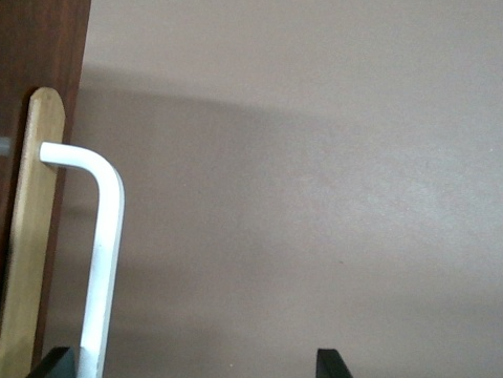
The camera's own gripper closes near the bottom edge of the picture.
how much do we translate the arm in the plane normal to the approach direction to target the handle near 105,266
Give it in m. 0.032 to the left / 0.046 up
